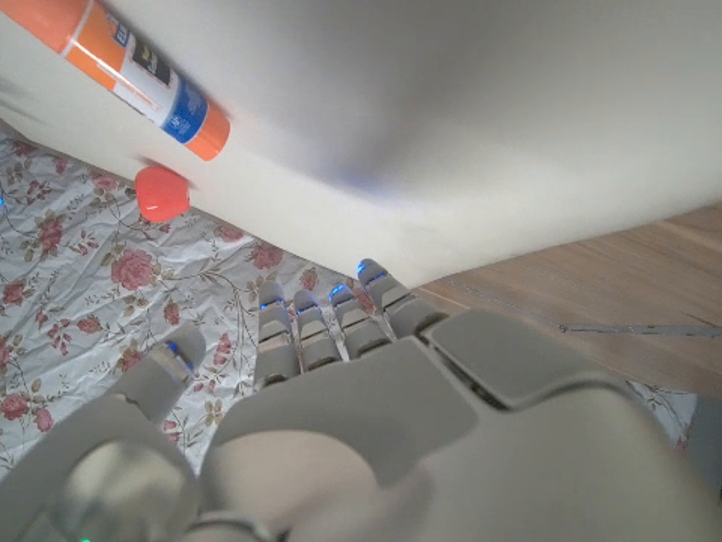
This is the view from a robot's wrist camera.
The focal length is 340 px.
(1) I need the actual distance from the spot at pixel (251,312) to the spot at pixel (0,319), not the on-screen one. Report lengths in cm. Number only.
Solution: 51.0
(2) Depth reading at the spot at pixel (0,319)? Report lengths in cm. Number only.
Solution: 57.3
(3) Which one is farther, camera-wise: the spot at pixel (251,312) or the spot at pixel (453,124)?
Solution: spot at pixel (251,312)
